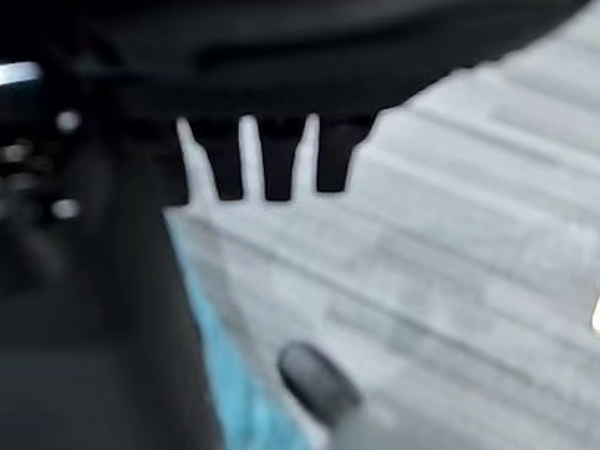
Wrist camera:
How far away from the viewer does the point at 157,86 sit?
5.5 centimetres

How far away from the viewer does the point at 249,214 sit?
66.8 centimetres

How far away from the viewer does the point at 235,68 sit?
5.4 centimetres

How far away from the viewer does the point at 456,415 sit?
59.4 centimetres

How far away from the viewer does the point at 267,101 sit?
6.0 centimetres

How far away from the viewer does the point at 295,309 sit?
63.7 centimetres

